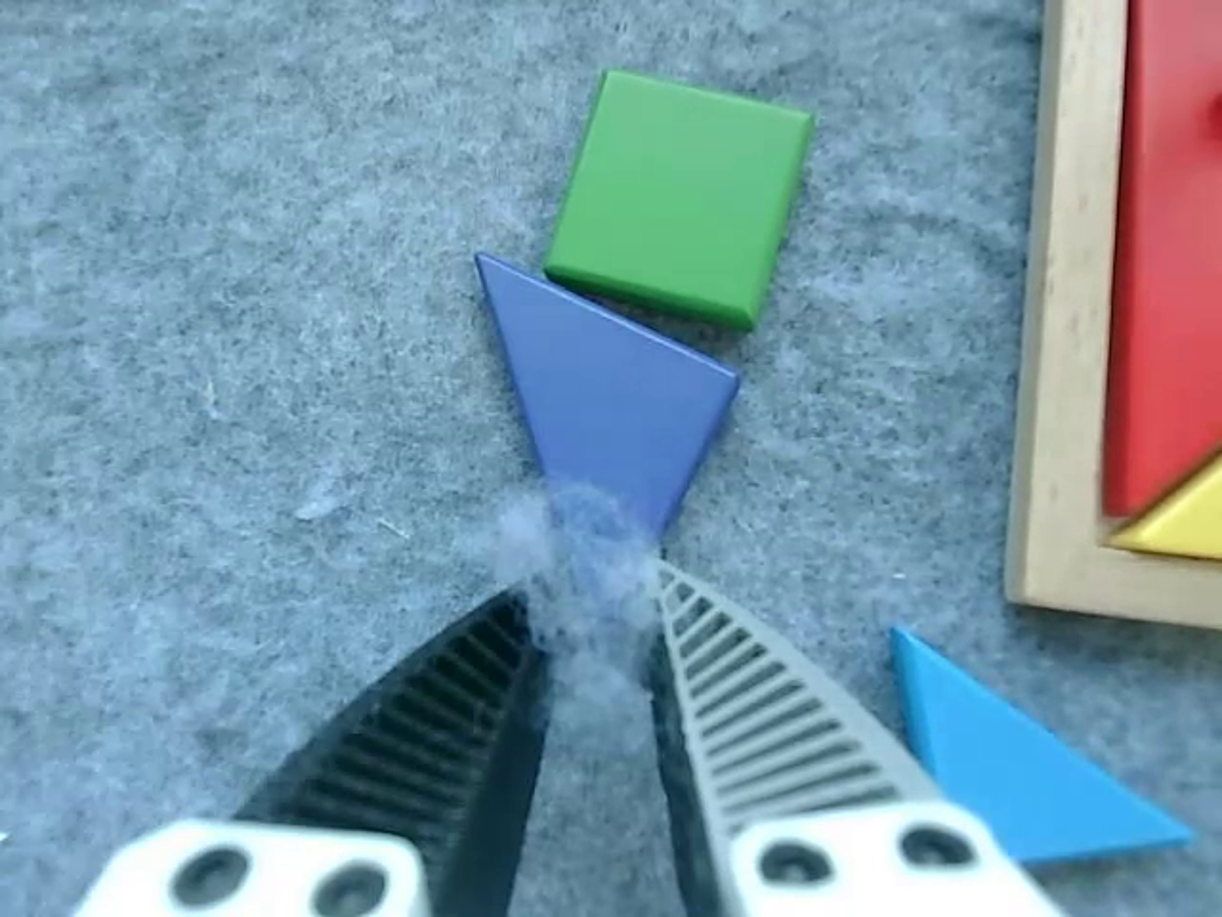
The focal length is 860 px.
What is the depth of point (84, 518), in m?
0.14
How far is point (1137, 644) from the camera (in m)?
0.13
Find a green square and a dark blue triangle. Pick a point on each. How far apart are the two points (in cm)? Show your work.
Green square: at (676, 193), depth: about 13.3 cm
Dark blue triangle: at (611, 392), depth: about 13.1 cm
Gap across the image: about 3.2 cm
Depth gap = 13.3 - 13.1 = 0.2 cm
Total distance = sqrt(gap across the image^2 + depth gap^2) = sqrt(3.2^2 + 0.2^2) = 3.2 cm
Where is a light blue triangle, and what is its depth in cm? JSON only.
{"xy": [1012, 755], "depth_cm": 11.7}
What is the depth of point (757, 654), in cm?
10.4
